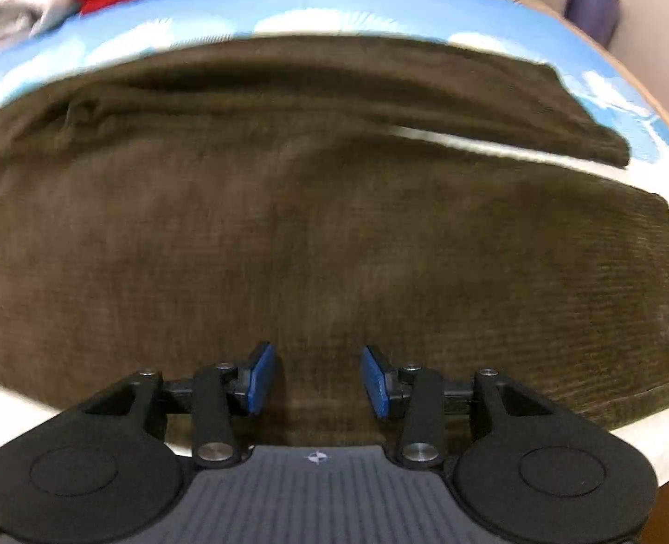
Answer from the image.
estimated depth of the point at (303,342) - 0.18 m.
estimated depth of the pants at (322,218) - 0.23 m.
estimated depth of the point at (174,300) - 0.19 m.
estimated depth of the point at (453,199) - 0.25 m.
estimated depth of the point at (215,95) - 0.29 m.
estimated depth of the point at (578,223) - 0.24 m.
